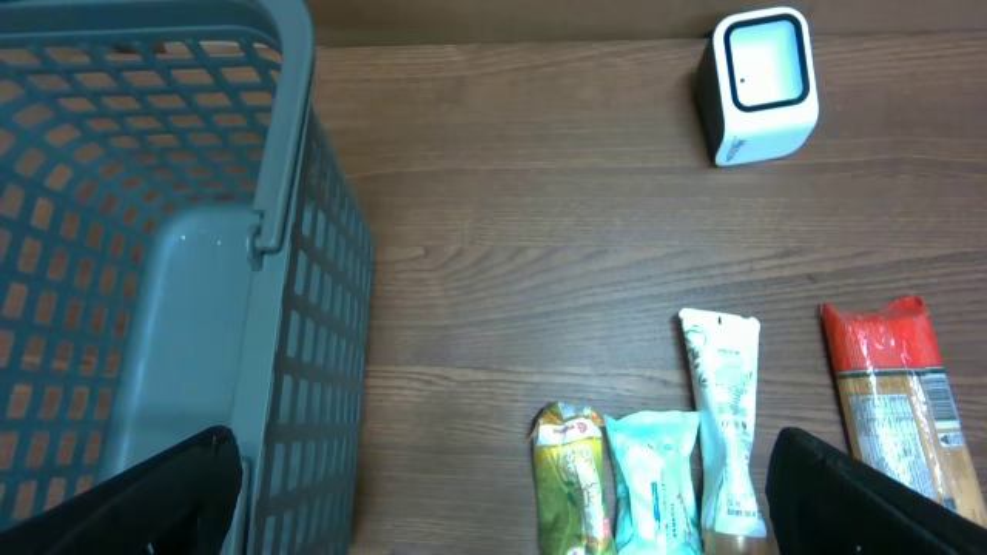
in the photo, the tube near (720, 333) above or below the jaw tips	above
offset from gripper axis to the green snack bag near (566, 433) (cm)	5.9 to the right / 23.0 down
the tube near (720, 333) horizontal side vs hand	right
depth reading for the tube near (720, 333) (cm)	45.3
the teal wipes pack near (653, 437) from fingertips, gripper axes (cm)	13.5 to the right / 23.8 down / 25.5 forward
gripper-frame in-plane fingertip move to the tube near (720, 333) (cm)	20.4 to the right / 17.2 down
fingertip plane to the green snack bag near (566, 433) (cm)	24.9
